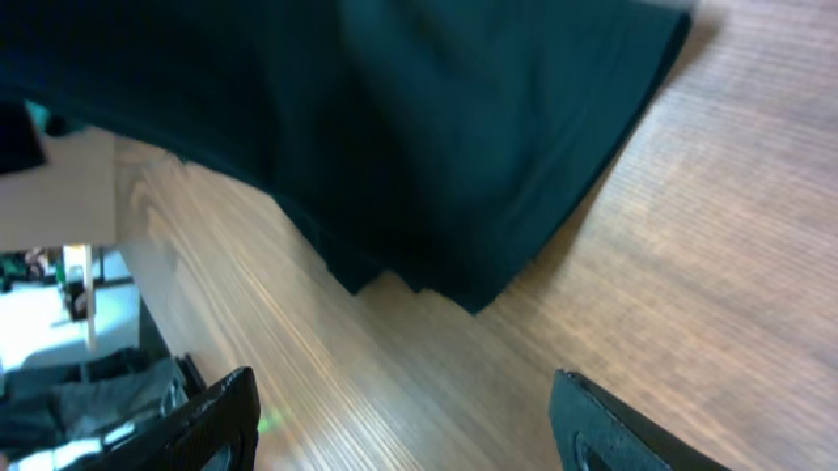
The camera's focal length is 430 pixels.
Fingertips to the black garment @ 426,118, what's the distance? Roughly 15.7 cm.
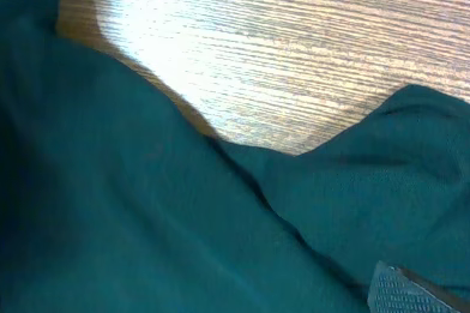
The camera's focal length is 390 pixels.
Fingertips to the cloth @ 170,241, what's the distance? Roughly 13.8 cm.
